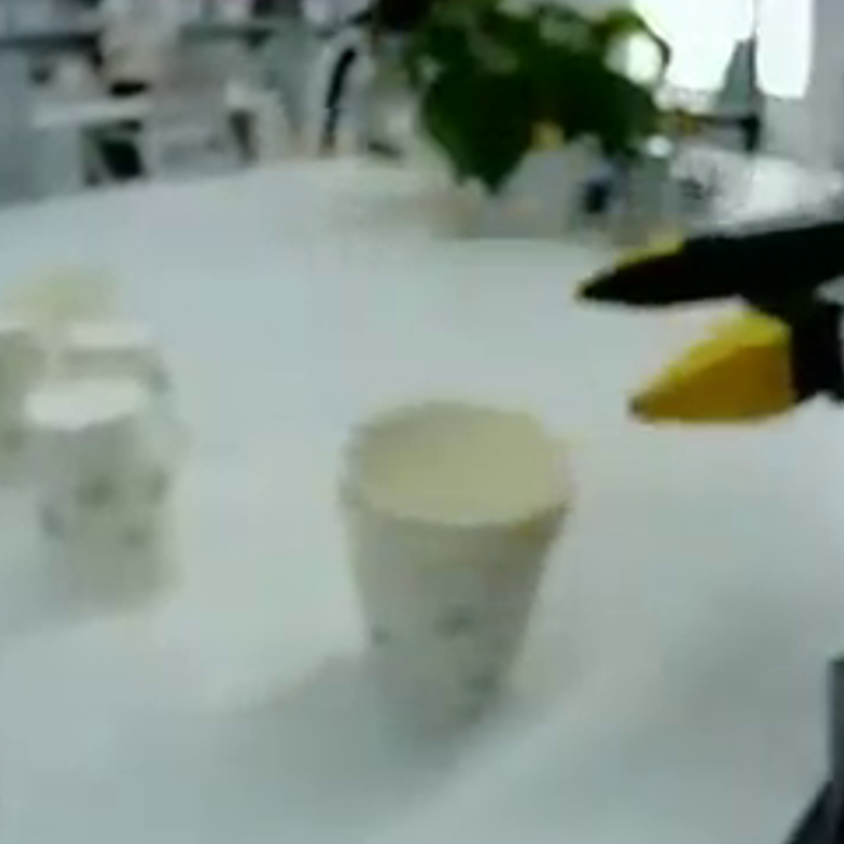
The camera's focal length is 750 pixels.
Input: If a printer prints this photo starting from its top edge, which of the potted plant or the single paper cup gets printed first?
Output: the potted plant
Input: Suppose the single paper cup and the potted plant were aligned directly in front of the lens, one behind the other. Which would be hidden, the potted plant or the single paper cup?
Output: the potted plant
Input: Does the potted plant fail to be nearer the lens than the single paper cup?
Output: yes
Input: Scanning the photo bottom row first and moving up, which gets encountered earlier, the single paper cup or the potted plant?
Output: the single paper cup
